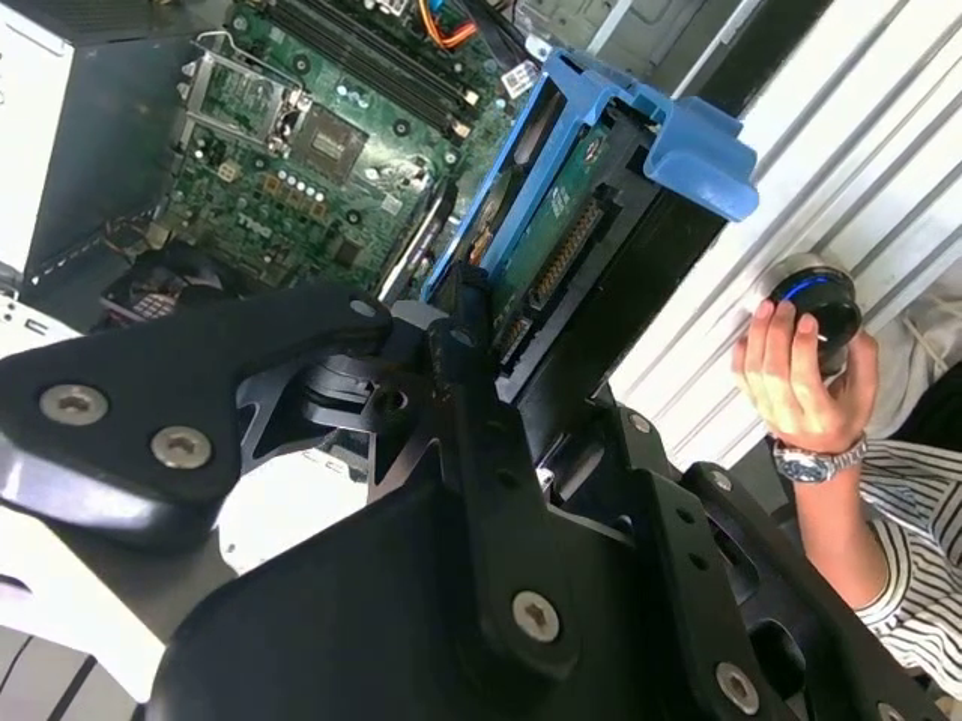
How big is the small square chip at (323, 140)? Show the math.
Real size ≈ 4.2 cm
Edges: (301, 129), (357, 159)
Size in the image = √((357 − 301)² + (159 − 129)²) = 64 px
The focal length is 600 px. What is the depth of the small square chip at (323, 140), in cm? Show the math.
Distance from the camera = focal length × real size / size in the image = 600 × 4.2 / 64 = 39.4 cm
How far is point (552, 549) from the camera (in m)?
0.074
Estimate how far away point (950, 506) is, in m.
0.691
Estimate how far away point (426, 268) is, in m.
0.449
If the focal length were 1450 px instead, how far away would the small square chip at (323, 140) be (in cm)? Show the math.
Distance from the camera = focal length × real size / size in the image = 1450 × 4.2 / 64 = 95.2 cm
